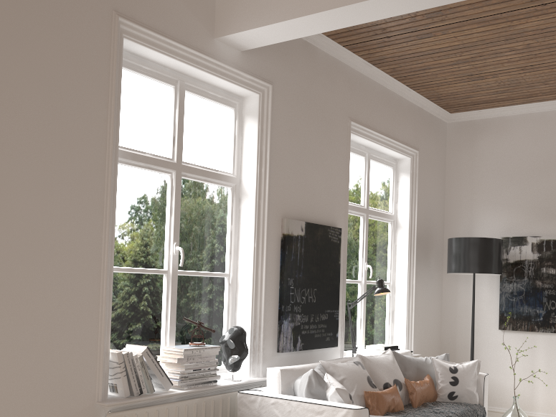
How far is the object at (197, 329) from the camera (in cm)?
373.4
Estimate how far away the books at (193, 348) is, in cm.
370.8
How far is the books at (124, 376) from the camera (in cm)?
331.0
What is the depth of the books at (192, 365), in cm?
372.9
